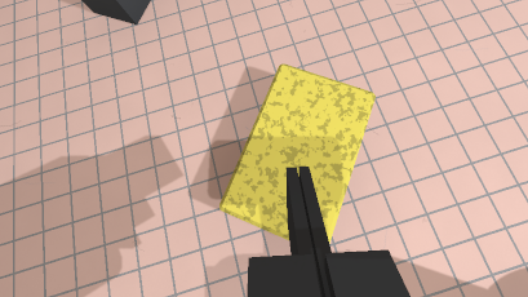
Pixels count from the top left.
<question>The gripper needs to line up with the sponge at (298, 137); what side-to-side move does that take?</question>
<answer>0.7 cm right, roughly.</answer>
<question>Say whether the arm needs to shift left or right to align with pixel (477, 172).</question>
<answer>Right!</answer>
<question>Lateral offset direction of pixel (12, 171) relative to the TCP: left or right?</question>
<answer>Left.</answer>
